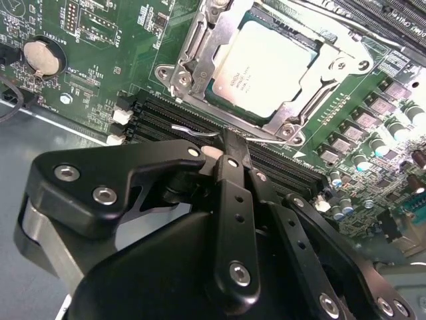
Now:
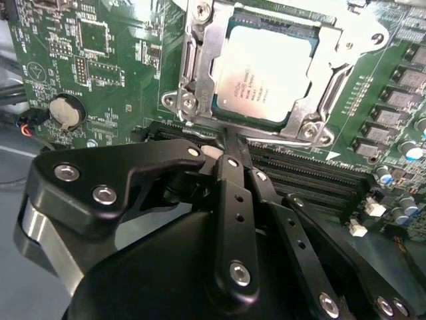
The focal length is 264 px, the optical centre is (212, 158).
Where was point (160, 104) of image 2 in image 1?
[152, 74]
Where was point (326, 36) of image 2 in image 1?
[326, 52]
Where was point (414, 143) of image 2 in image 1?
[364, 157]
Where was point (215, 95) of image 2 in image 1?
[212, 80]
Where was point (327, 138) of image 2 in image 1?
[299, 139]
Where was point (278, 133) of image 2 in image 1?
[260, 127]
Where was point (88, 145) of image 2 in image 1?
[63, 99]
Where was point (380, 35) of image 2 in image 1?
[366, 63]
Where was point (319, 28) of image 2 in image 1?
[321, 43]
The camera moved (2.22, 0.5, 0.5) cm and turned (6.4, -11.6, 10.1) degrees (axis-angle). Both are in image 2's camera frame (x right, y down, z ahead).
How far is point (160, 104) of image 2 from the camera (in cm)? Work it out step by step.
Same point in image 1: (152, 74)
Lens distortion: small
With the camera's turn undone = (152, 74) rotated by (-6.4, 11.6, -10.1) degrees = (197, 114)
Shift in x = 197 - 160 = 37 px
Pixels from centre = 197 - 212 = -15 px
Depth = (focal length * move right - pixels from centre * move ahead) / shift = (264 * 2.22 - (-15) * 0.5) / 37 = (586.08 - (-7.5)) / 37 = 593.58 / 37 = 16.0 cm
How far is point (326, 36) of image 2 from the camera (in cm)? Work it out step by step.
Same point in image 1: (326, 52)
Lens distortion: small
With the camera's turn undone = (326, 52) rotated by (-6.4, 11.6, -10.1) degrees = (369, 52)
Shift in x = 369 - 326 = 43 px
Pixels from centre = 369 - 212 = 157 px
Depth = (focal length * move right - pixels from centre * move ahead) / shift = (264 * 2.22 - 157 * 0.5) / 43 = (586.08 - 78.5) / 43 = 507.58 / 43 = 11.8 cm
